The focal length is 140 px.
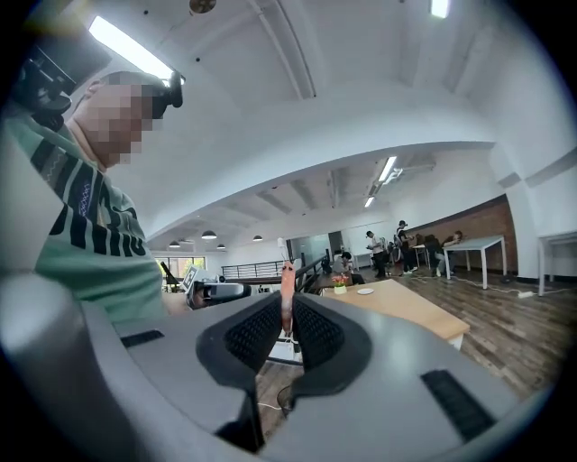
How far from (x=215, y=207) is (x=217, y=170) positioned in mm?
623

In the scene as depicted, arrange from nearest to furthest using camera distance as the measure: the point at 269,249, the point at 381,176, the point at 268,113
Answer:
the point at 268,113 → the point at 381,176 → the point at 269,249

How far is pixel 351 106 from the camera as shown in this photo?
4.472 ft

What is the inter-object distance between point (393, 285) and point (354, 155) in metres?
1.43

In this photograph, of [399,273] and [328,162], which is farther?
[399,273]

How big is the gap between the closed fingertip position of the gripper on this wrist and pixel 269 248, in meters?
8.02

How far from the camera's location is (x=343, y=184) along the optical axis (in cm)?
469.8

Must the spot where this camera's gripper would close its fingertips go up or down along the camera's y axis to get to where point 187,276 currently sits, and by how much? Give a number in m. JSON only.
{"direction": "down", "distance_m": 0.069}

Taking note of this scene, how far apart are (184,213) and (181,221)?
357 mm

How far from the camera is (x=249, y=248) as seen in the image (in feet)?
27.34

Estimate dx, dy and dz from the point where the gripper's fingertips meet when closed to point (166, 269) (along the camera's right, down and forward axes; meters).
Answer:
(-1.213, 0.357, 0.939)

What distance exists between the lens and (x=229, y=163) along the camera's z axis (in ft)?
6.51

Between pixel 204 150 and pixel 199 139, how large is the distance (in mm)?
285

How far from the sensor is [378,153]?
4.113ft

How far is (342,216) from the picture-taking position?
697.0 centimetres

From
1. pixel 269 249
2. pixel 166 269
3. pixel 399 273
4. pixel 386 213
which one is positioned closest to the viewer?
pixel 166 269

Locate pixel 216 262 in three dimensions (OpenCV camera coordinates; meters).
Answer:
(-4.836, 2.273, 8.307)

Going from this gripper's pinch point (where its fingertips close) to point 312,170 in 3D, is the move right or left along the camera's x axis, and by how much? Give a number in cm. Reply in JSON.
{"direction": "right", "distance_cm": 27.5}

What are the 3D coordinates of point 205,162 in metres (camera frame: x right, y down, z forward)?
(-1.646, -1.274, 2.262)

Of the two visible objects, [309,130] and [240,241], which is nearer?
[309,130]

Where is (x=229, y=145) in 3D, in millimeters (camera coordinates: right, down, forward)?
(-1051, -1444, 2062)

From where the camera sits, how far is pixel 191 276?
274mm

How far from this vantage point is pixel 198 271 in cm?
27.8

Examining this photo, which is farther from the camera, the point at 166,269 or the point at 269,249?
the point at 269,249

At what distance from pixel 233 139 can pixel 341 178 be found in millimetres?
3507

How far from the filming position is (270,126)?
5.870 feet

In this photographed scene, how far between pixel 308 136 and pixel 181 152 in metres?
2.94
